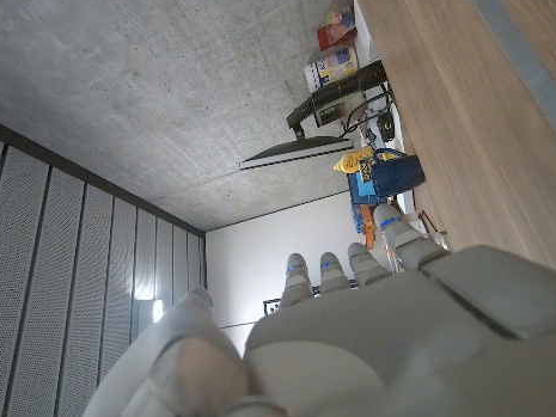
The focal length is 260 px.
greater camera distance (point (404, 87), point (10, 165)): Point (10, 165)
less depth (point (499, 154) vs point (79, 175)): Point (499, 154)
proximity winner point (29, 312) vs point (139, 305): Point (29, 312)
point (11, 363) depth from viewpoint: 99 cm
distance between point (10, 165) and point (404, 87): 163 cm
